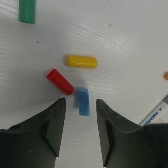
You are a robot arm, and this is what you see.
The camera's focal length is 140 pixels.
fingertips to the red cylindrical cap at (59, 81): 31 mm.
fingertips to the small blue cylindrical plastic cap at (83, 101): 11 mm.
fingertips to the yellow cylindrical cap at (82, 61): 42 mm.
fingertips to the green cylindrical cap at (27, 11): 95 mm.
